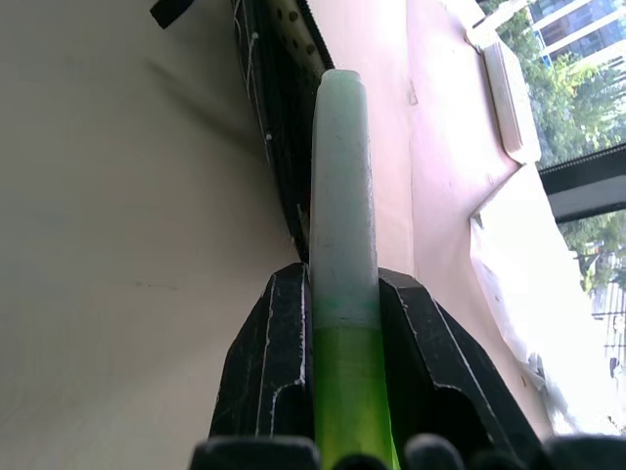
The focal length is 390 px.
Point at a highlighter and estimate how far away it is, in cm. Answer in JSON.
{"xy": [341, 216], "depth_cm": 9.7}
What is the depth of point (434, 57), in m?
0.508
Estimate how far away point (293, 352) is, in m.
0.063
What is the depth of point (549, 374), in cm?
44.6
